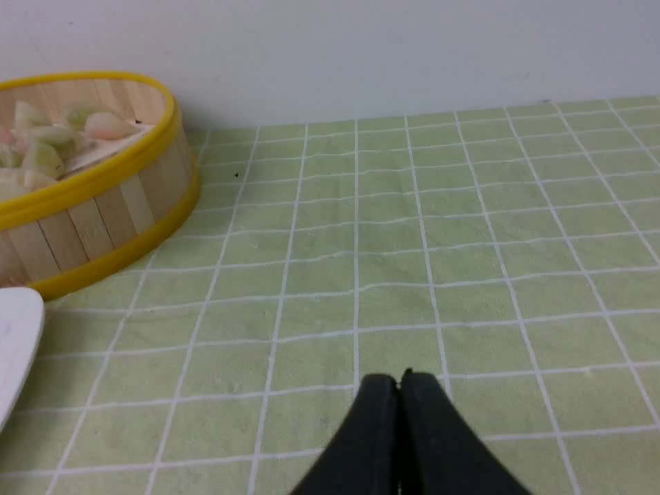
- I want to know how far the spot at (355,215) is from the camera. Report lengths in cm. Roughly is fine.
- 47 centimetres
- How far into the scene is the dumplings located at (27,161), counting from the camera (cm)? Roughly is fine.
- 50 centimetres
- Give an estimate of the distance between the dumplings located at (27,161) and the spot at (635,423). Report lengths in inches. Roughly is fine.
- 18 inches
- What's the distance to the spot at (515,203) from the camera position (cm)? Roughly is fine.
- 46 centimetres
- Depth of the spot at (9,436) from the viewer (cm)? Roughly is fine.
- 33 centimetres
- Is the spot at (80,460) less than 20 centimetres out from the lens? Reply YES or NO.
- NO
